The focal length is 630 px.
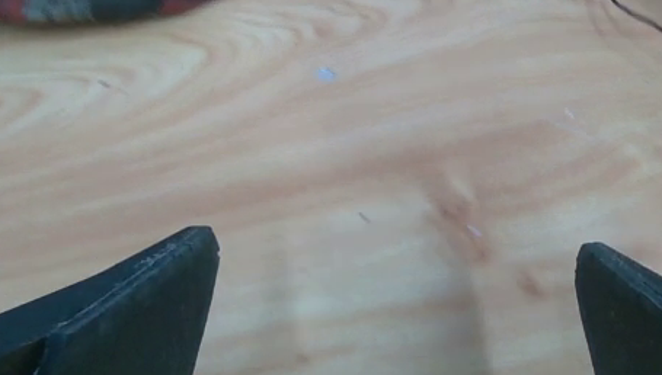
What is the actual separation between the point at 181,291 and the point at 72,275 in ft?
0.35

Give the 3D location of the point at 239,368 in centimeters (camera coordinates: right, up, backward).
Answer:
(-2.8, -5.6, -20.2)

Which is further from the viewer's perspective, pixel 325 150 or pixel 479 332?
pixel 325 150

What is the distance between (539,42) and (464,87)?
0.04 metres

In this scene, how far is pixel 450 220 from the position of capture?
0.21m

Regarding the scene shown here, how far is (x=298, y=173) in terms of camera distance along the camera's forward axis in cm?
22.9

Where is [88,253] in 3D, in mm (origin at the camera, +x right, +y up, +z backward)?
(-82, -23, -225)

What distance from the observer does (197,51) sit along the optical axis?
25.8cm

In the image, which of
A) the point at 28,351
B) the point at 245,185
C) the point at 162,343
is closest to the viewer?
the point at 28,351

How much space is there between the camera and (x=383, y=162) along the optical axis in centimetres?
22.6

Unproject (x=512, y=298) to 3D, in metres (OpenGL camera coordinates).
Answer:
(0.059, -0.036, -0.199)

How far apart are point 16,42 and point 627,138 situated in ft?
0.81

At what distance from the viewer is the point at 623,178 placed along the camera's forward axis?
0.694 feet

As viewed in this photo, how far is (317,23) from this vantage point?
0.26 m

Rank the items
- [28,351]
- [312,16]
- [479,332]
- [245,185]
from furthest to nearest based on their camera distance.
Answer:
[312,16]
[245,185]
[479,332]
[28,351]

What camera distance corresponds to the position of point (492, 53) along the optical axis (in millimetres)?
241

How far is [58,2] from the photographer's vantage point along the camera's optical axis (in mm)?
253

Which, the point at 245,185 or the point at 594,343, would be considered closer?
the point at 594,343

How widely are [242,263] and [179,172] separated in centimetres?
4.4

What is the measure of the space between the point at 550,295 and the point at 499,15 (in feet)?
0.38

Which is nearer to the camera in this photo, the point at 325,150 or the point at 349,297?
the point at 349,297

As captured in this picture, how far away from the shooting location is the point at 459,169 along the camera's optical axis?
22.1cm

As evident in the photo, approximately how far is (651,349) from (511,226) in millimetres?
109
